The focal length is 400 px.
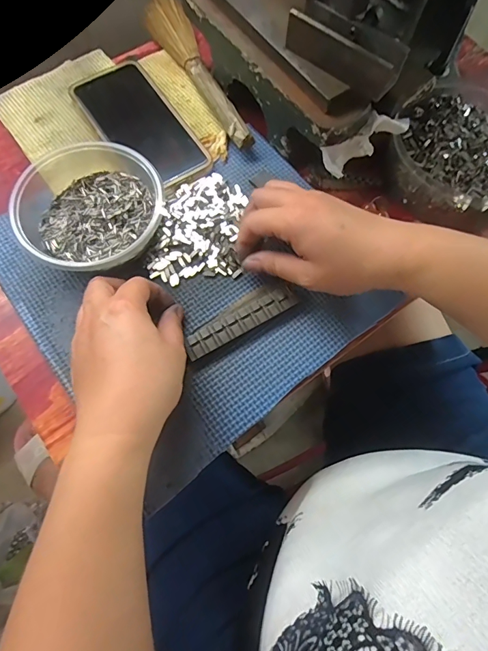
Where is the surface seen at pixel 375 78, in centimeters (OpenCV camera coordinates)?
(9.7, -18.3, 29.8)

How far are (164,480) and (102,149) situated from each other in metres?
0.26

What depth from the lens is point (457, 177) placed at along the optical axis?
35.5cm

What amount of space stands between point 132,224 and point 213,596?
0.35 metres

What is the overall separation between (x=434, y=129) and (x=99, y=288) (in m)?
0.33

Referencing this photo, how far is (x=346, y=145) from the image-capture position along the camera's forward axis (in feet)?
1.17

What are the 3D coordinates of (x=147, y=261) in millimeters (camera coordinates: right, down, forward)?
(-82, -55, 342)

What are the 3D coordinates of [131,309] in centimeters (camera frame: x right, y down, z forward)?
(-7.1, -1.0, 25.6)

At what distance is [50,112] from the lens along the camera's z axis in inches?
15.77

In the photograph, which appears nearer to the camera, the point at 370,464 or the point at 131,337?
the point at 131,337

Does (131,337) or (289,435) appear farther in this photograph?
(289,435)

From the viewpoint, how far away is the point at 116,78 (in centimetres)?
40.5

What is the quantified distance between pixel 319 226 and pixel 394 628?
0.22m

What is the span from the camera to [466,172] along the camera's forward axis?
35.2 cm

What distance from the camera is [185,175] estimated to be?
0.37 meters

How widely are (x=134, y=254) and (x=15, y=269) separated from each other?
10.8 cm

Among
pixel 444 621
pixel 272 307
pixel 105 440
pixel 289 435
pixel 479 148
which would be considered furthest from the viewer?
pixel 289 435

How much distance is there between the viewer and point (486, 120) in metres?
0.38

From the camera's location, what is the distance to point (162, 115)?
1.279 ft

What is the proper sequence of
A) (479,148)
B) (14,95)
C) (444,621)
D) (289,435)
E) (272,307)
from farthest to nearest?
(289,435), (14,95), (479,148), (272,307), (444,621)

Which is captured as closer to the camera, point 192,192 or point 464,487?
point 464,487

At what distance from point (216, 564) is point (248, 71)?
18.28 inches

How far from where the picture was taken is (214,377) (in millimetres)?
313
